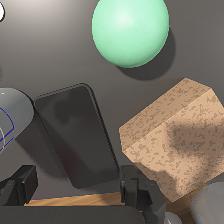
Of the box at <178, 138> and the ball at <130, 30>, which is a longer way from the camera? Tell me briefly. It would be the box.
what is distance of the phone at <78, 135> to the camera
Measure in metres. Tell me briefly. Roughly 0.220 metres.
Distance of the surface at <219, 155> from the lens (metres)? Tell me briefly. Depth: 0.181 metres.
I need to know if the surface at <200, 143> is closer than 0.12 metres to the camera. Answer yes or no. no
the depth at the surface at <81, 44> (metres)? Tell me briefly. The camera is 0.189 metres from the surface at <81, 44>.
